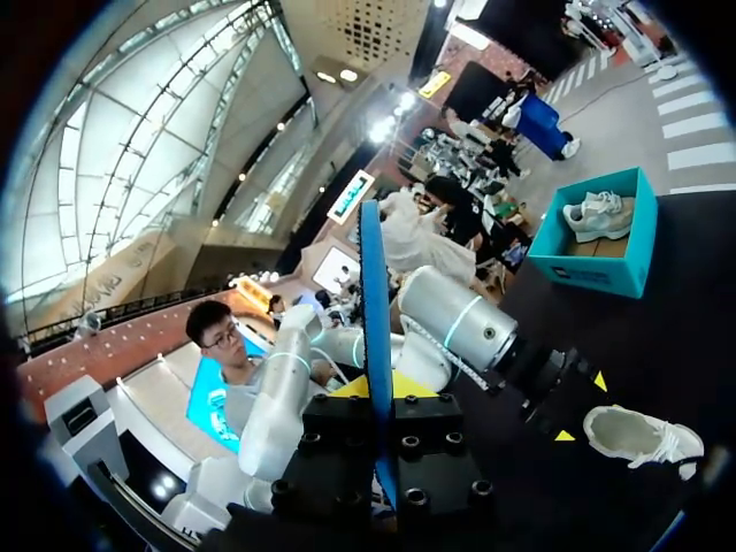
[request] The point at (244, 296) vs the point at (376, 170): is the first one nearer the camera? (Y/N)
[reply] Y
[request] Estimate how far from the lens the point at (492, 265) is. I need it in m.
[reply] 2.01
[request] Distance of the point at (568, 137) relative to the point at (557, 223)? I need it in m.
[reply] 2.82
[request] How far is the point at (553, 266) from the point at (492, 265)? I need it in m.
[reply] 1.54
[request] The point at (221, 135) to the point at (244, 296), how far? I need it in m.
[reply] 3.57
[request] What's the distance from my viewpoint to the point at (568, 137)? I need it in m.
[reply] 2.01
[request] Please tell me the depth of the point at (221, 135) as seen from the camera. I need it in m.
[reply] 3.31
